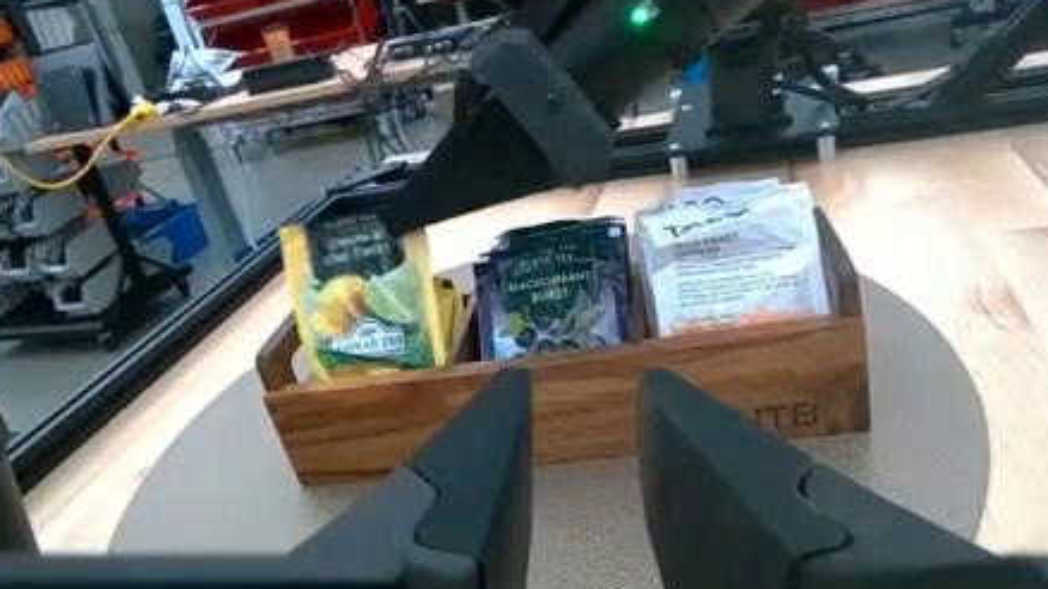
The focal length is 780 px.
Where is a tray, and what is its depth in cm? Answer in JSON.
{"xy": [580, 405], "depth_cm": 30.4}
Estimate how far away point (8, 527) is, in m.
0.281
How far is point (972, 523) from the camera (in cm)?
24.4
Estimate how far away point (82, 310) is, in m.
2.728
